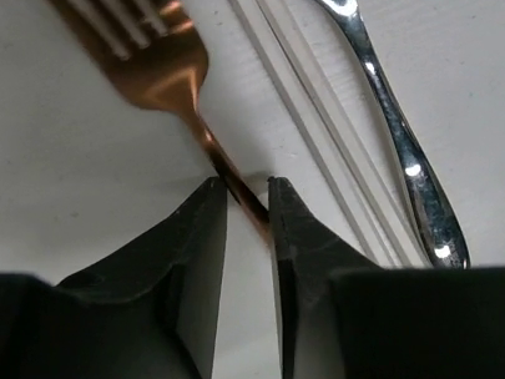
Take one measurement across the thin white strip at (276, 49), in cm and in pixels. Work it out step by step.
Real size ≈ 1.3 cm
Opposite edges: (262, 58), (302, 36)
Size in pixels = √((302 − 262)² + (58 − 36)²) = 46 px
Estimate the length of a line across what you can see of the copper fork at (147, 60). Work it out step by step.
Real size ≈ 2.7 cm
Opposite edges: (115, 87), (194, 24)
Size in pixels = √((194 − 115)² + (87 − 24)²) = 101 px
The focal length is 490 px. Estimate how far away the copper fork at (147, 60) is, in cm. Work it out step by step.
Distance = focal length × real size / size in pixels = 490 × 2.7 / 101 = 13.1 cm
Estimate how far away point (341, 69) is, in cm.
14.2
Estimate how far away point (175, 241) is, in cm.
9.3
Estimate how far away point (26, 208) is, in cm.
14.0
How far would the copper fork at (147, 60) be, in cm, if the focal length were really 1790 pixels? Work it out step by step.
Distance = focal length × real size / size in pixels = 1790 × 2.7 / 101 = 47.9 cm
